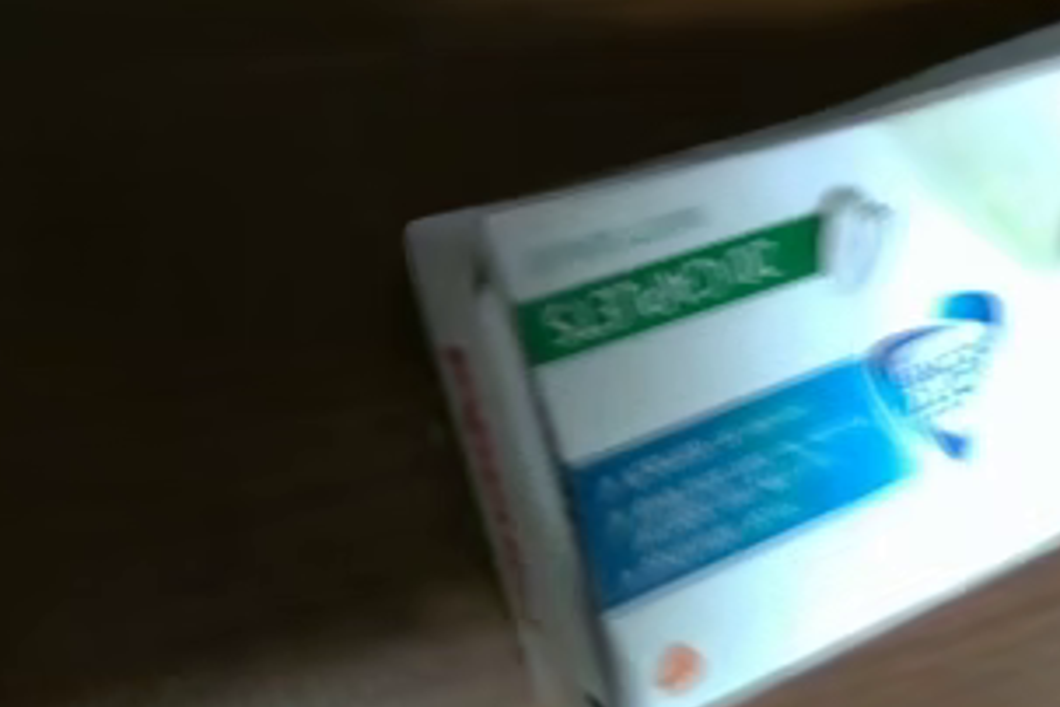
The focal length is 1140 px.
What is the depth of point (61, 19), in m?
0.10
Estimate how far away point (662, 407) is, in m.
0.10
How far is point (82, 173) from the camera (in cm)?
10.1
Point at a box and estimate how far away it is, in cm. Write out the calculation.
Location: (844, 351)
Opposite edges: (884, 93), (1028, 558)
Size in the image = √((1028 - 884)² + (558 - 93)²) = 487 px
Real size ≈ 5.1 cm
Depth = focal length × real size / size in the image = 1140 × 5.1 / 487 = 11.9 cm
